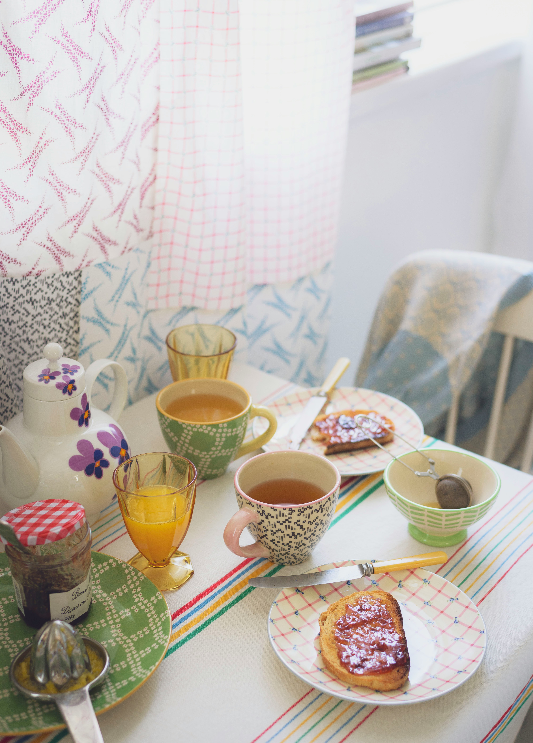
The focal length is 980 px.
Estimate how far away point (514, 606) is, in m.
0.92
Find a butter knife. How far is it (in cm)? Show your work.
Pixel: (348, 572)
Endpoints: (248, 584), (446, 557)
Size in the image = √((446 − 248)² + (584 − 557)²) = 200 px
Actual size ≈ 18.9 cm
Depth = focal length × actual size / size in the image = 980 × 18.9 / 200 = 92.6 cm
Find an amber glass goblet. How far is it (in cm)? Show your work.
Pixel: (158, 514)
Endpoints: (152, 453), (166, 590)
Size in the image = √((166 − 152)² + (590 − 453)²) = 138 px
Actual size ≈ 13.2 cm
Depth = focal length × actual size / size in the image = 980 × 13.2 / 138 = 93.7 cm
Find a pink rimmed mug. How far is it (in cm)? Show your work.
Pixel: (282, 519)
Endpoints: (249, 556), (317, 455)
Size in the image = √((317 − 249)² + (556 − 455)²) = 122 px
Actual size ≈ 11.6 cm
Depth = focal length × actual size / size in the image = 980 × 11.6 / 122 = 93.2 cm
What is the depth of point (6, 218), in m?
0.98
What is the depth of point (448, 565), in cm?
96.7
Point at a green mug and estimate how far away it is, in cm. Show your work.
Pixel: (210, 432)
Endpoints: (157, 407), (268, 440)
Size in the image = √((268 − 157)² + (440 − 407)²) = 116 px
Actual size ≈ 12.6 cm
Depth = focal length × actual size / size in the image = 980 × 12.6 / 116 = 106.4 cm
